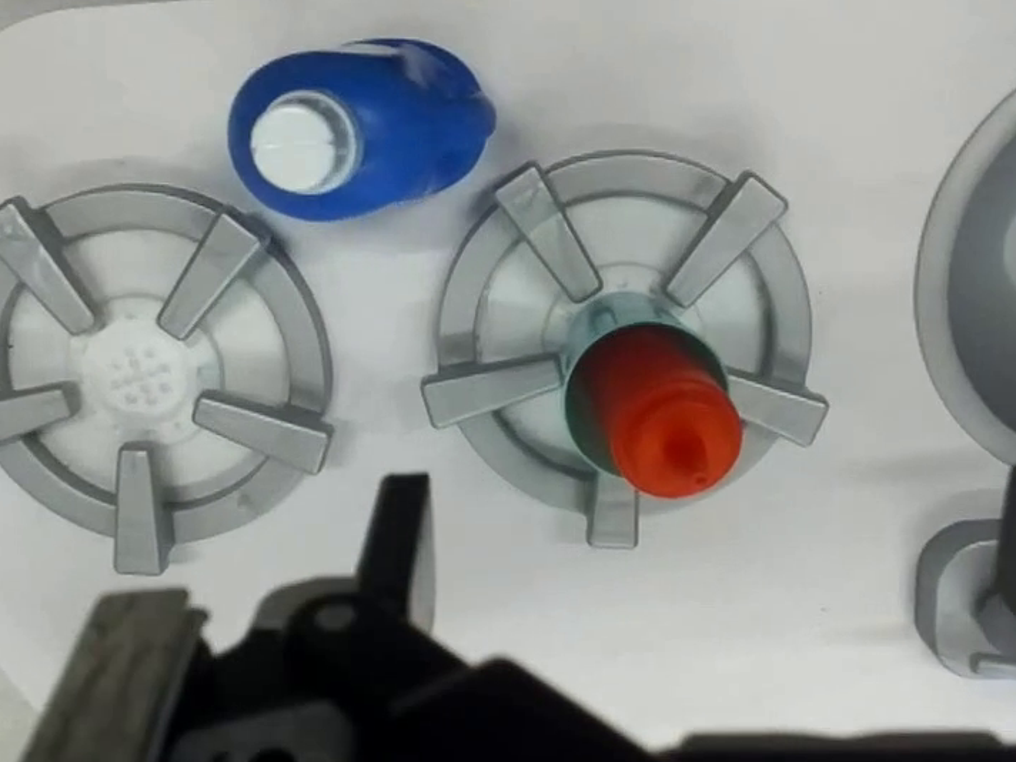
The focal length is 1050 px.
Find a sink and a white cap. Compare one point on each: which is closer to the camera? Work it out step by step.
Sink: at (941, 240), depth ≈ 36.6 cm
White cap: at (304, 144), depth ≈ 23.5 cm
Compare the depths: 23.5 < 36.6
Closer: white cap
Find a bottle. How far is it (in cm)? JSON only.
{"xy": [675, 435], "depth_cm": 26.5}
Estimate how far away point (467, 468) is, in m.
0.390
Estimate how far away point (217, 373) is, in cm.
37.0
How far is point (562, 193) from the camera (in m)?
0.356
